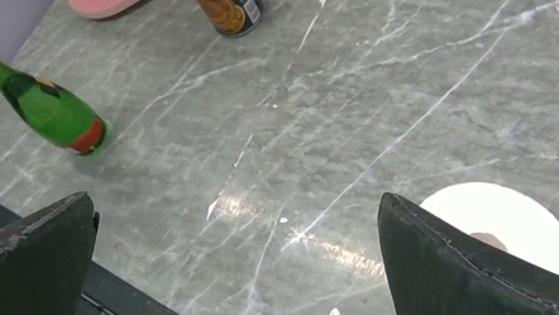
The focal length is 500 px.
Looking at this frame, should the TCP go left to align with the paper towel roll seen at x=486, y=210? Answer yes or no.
No

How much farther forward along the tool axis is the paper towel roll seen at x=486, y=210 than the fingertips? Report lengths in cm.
10.8

